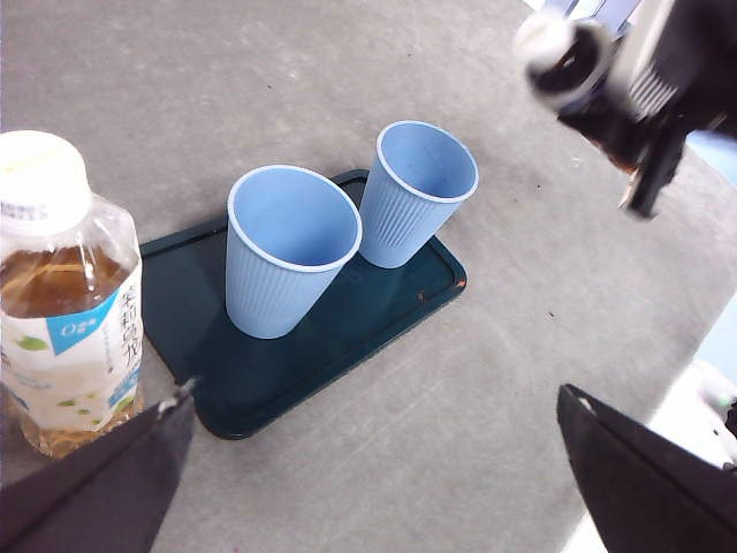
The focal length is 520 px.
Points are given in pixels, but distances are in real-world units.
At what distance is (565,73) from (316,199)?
0.172 meters

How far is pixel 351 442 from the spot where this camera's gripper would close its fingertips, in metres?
0.262

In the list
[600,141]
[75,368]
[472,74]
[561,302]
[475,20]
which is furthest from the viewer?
[475,20]

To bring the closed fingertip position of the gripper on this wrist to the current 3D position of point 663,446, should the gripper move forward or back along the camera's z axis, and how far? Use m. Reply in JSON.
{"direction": "back", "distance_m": 0.033}

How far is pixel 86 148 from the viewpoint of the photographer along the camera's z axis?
431 millimetres

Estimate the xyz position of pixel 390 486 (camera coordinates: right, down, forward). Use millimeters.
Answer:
(9, 144, 362)

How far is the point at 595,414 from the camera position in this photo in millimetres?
103

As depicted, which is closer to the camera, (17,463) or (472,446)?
(17,463)

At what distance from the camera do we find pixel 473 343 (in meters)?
0.459

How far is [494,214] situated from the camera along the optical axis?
0.571 m

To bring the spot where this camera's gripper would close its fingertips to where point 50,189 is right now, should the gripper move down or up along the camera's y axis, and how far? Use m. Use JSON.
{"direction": "up", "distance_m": 0.056}

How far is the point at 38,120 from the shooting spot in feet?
1.410

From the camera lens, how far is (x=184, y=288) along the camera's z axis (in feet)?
1.272

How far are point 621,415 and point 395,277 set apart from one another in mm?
366

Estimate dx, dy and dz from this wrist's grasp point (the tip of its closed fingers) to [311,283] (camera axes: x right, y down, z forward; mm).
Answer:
(-41, -26, 196)

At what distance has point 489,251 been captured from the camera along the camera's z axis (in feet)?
1.757

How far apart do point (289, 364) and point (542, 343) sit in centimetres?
24.3

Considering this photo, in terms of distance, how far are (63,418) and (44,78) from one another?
347 millimetres

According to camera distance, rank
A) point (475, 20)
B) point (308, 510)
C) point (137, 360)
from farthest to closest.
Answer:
point (475, 20) → point (308, 510) → point (137, 360)

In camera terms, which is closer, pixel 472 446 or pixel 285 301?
pixel 285 301

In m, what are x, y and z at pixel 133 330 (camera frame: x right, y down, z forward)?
(-0.106, 0.023, 0.227)

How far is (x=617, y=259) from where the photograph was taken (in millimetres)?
604

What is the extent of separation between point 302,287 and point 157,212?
0.173m

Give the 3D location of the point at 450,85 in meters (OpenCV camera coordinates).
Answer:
(0.097, -0.253, 0.690)

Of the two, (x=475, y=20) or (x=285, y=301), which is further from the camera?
(x=475, y=20)

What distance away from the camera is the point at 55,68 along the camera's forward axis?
0.466 metres

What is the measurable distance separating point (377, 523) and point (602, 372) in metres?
0.269
